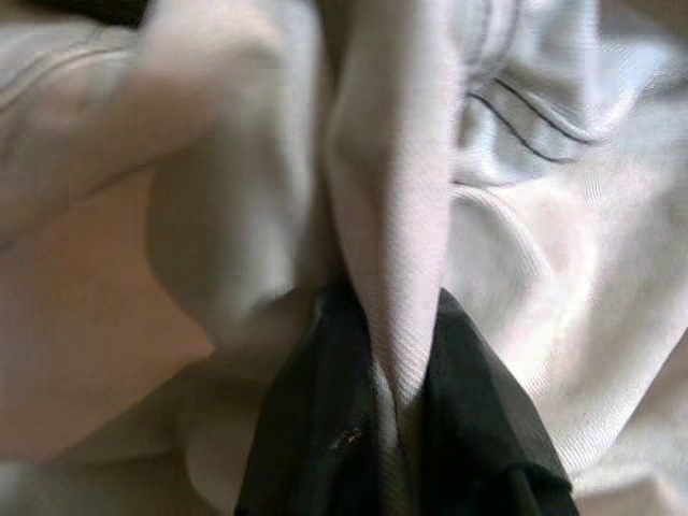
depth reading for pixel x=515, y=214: 10.3 cm
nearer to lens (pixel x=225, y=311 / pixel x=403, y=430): pixel x=403, y=430
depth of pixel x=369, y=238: 7.1 cm
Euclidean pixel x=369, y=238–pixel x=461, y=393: 2.8 cm
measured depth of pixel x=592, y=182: 11.4 cm
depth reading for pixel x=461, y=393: 6.1 cm
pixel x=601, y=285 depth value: 11.0 cm
